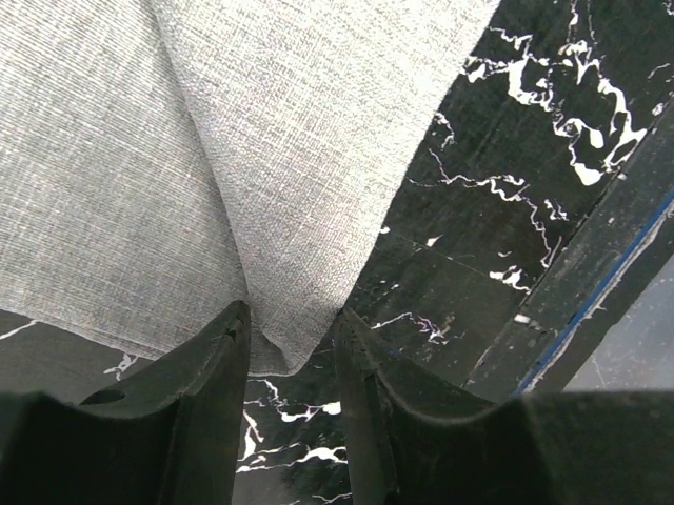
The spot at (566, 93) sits 0.203 meters from the camera.
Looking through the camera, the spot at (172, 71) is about 0.114 meters away.
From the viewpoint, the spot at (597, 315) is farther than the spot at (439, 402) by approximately 0.256 meters.
